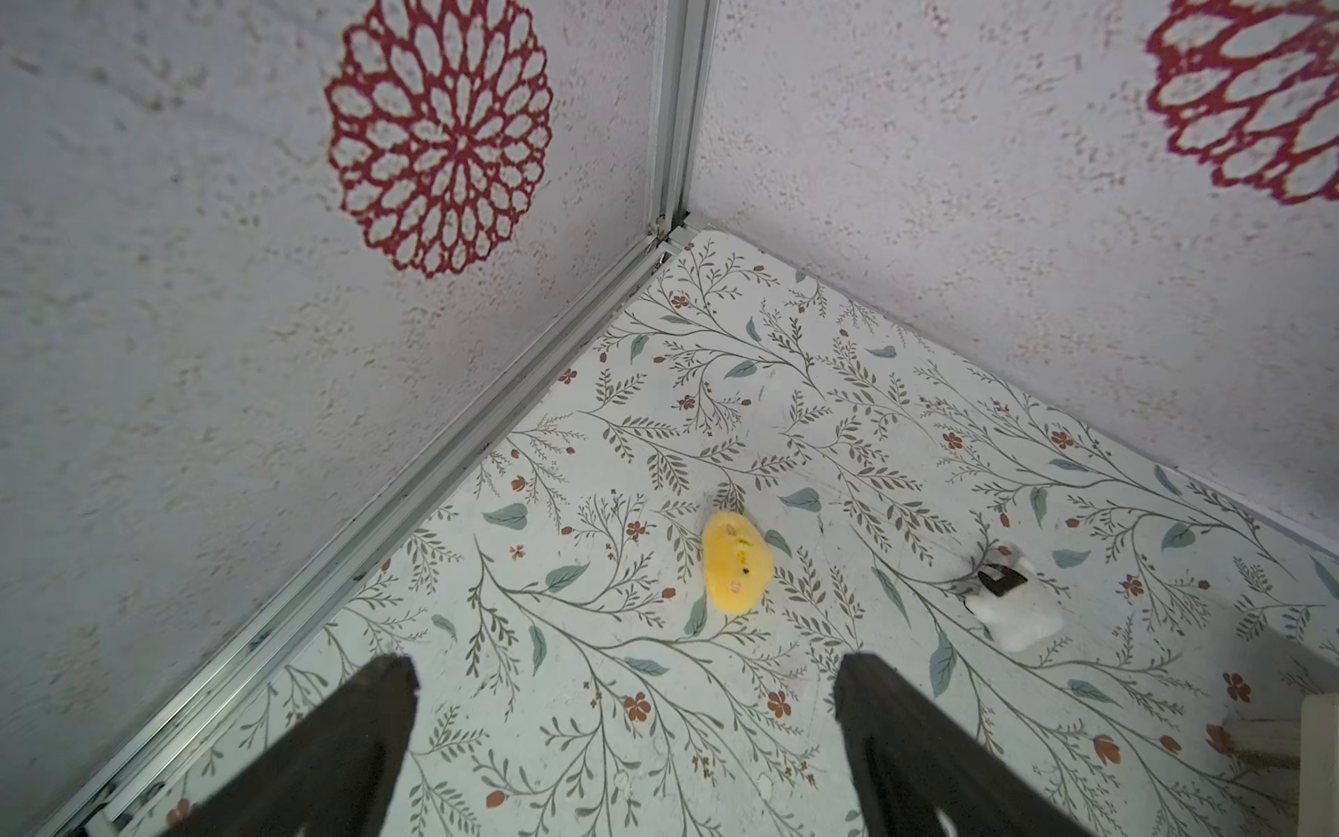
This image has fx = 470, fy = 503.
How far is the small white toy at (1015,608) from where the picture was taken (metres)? 0.303m
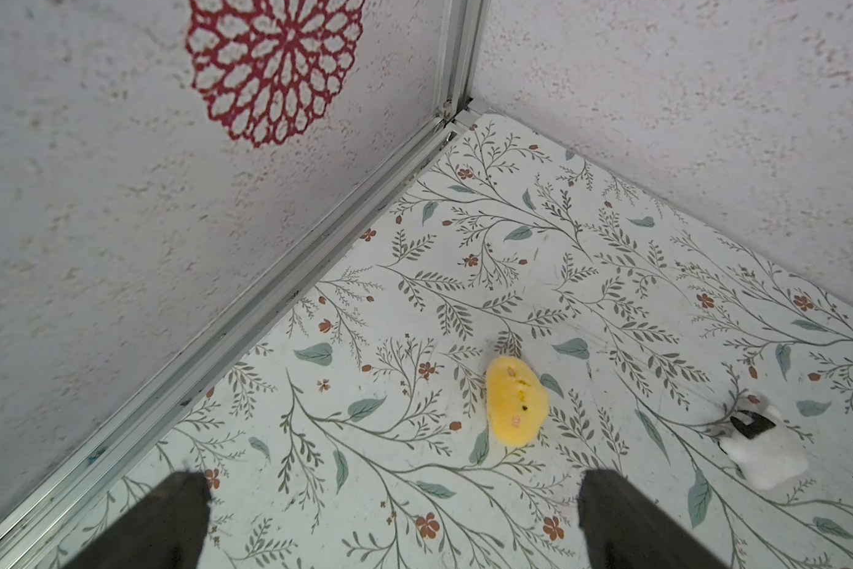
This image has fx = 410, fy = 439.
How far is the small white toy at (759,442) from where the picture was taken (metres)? 0.303m
